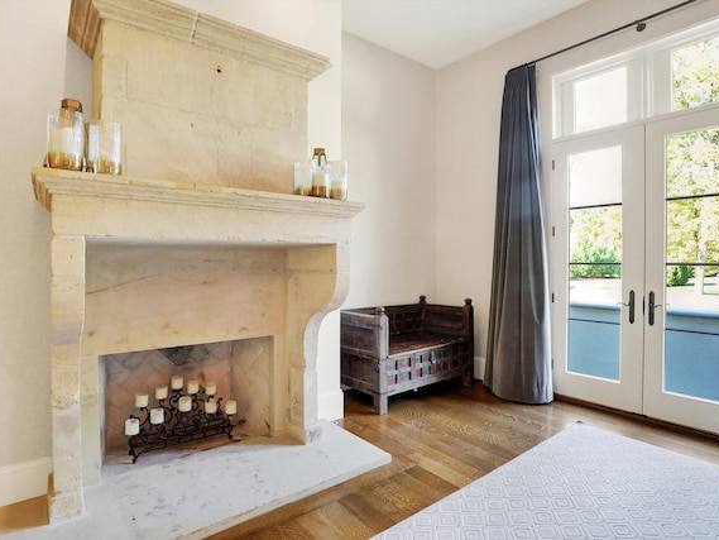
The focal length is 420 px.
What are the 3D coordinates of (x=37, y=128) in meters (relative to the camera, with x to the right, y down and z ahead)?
(-1.55, -0.68, 1.96)

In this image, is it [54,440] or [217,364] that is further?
[217,364]

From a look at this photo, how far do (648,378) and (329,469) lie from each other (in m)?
2.49

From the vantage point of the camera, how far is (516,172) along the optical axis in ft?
12.1

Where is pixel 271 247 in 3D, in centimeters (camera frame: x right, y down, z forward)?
(-55, -14, 256)

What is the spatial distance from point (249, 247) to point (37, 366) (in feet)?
3.93

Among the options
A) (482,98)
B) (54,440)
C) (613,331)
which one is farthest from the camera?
(482,98)

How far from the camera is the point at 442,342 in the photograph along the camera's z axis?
3.81 m

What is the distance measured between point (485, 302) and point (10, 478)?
369 cm

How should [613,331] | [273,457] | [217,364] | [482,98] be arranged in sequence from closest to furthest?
[273,457] < [217,364] < [613,331] < [482,98]

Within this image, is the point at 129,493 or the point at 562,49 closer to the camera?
the point at 129,493

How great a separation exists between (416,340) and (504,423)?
1.06 meters

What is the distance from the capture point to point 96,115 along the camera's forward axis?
1.97 meters

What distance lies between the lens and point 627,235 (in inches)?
128

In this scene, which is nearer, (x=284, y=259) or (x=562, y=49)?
(x=284, y=259)

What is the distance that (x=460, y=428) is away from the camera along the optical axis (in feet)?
9.82

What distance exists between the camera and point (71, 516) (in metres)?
1.78

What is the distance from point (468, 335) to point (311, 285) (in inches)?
80.8

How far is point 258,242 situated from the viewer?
2.13 meters

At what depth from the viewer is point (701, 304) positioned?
115 inches

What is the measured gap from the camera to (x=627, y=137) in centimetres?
324

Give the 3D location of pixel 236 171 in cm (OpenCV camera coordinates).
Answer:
(-68, -54, 228)

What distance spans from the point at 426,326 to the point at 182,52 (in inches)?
128
